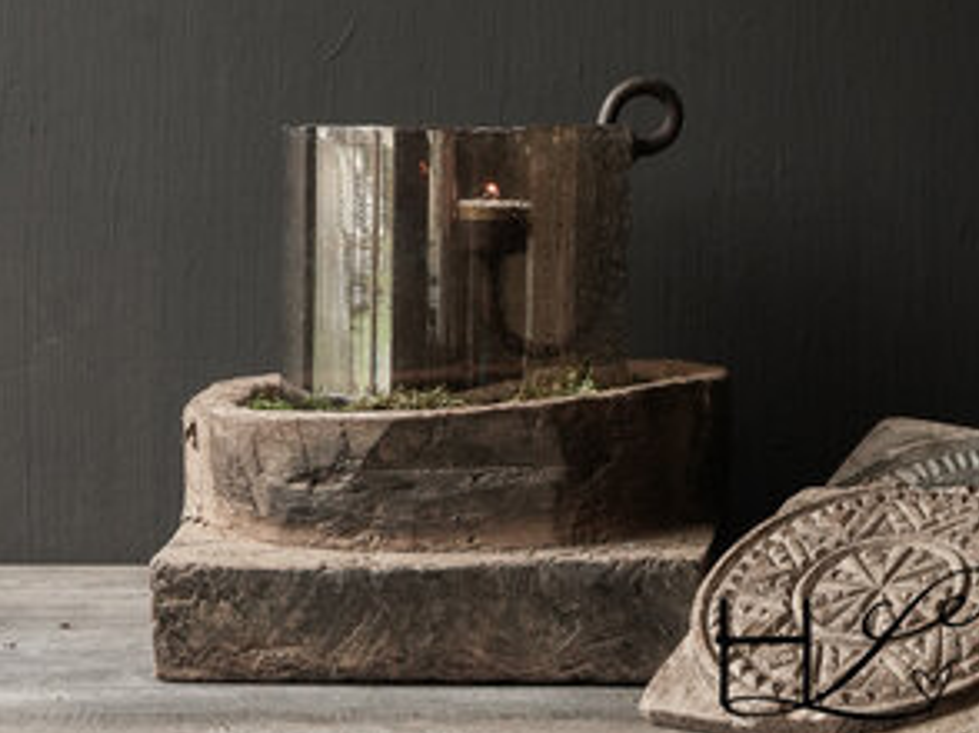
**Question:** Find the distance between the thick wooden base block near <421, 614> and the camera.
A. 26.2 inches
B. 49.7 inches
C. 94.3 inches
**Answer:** B. 49.7 inches

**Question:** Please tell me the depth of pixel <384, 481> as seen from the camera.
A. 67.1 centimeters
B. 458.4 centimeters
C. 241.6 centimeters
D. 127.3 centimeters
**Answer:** D. 127.3 centimeters

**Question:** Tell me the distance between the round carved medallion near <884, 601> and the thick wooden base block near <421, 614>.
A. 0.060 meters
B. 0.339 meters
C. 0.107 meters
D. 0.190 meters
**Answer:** D. 0.190 meters

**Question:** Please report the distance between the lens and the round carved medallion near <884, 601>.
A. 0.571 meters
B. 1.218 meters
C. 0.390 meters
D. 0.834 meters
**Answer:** B. 1.218 meters

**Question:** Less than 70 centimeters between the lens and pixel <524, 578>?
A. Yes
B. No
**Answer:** B. No

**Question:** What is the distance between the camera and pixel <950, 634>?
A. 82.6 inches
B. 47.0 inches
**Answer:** B. 47.0 inches

